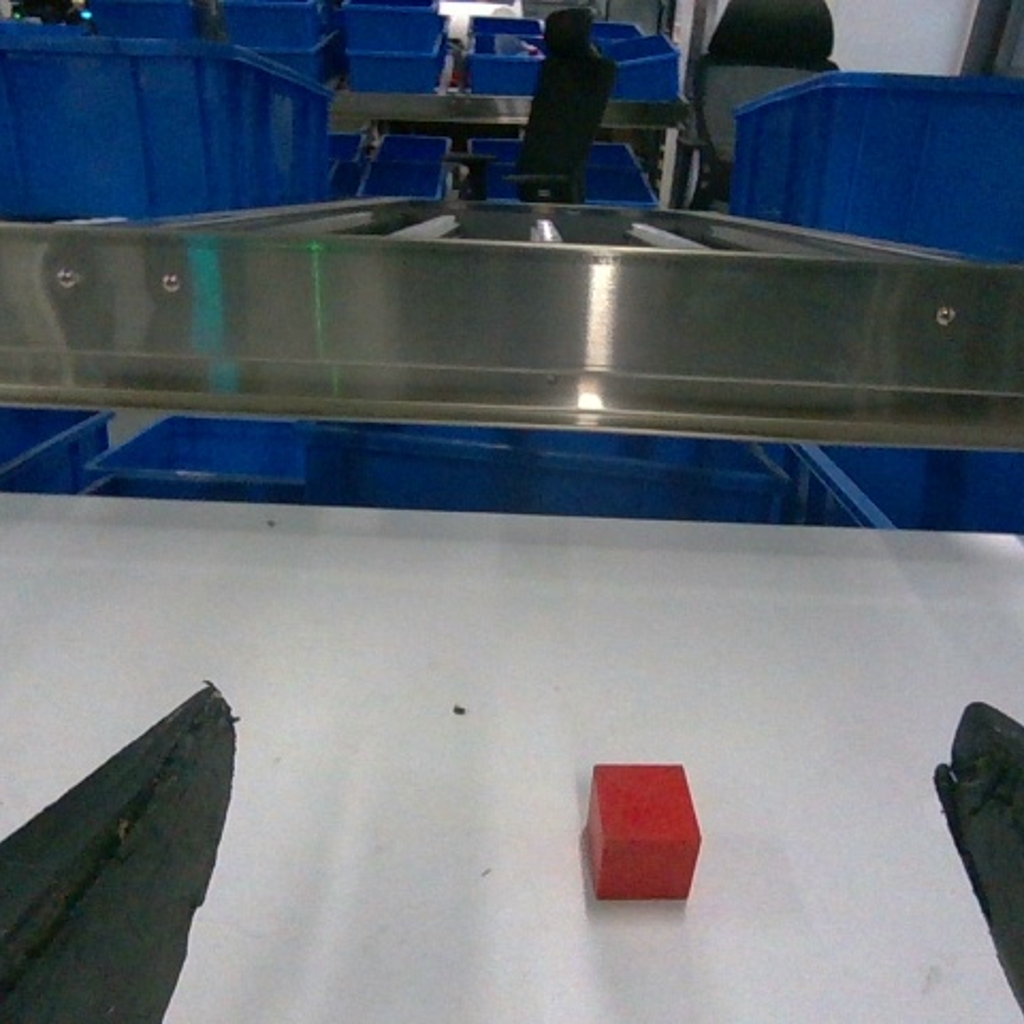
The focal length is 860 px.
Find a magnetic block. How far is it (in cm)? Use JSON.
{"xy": [645, 828], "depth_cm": 30.3}
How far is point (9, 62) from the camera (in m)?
0.863
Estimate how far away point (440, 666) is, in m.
0.427
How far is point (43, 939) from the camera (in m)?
0.063
